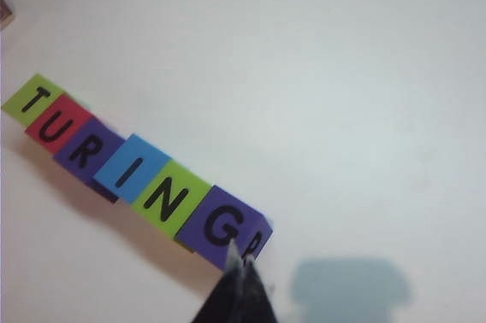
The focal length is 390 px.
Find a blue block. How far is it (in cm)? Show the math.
Position in the image: (133, 165)
Edge pixels: (111, 190), (150, 145)
Span in the image = √((150 − 111)² + (190 − 145)²) = 60 px
Physical span ≈ 4.9 cm
Distance from the camera = focal length × physical span ÷ span in the image = 390 × 4.9 ÷ 60 = 31.9 cm
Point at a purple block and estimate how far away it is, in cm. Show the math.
Position in the image: (221, 218)
Edge pixels: (194, 211), (258, 252)
Span in the image = √((258 − 194)² + (252 − 211)²) = 76 px
Physical span ≈ 6.5 cm
Distance from the camera = focal length × physical span ÷ span in the image = 390 × 6.5 ÷ 76 = 33.4 cm
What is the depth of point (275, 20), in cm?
47.8
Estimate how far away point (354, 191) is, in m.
0.353
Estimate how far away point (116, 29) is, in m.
0.511
